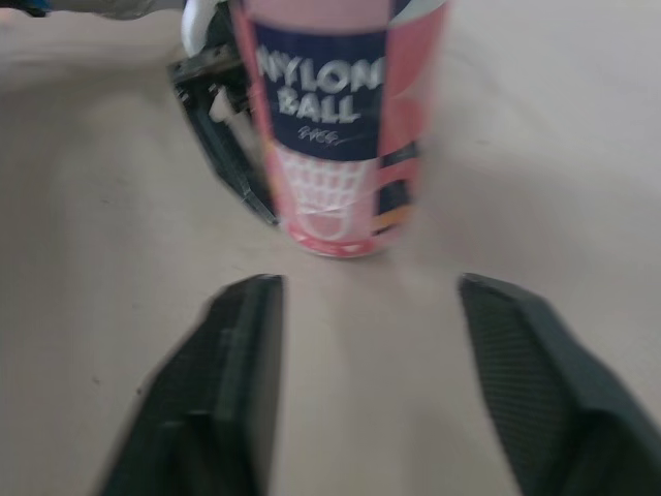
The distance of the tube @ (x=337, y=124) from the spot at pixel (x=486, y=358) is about 7.5cm.
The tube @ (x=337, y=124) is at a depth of 11.9cm.
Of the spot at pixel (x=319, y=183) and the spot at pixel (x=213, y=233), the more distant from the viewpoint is the spot at pixel (x=213, y=233).
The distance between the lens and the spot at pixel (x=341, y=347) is 14.6cm.
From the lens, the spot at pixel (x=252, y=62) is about 11.7cm away.
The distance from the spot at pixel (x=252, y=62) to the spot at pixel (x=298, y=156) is 3.1cm.
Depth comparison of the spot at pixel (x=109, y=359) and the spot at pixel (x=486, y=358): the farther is the spot at pixel (x=109, y=359).
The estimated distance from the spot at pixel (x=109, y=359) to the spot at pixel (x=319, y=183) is 9.9cm.
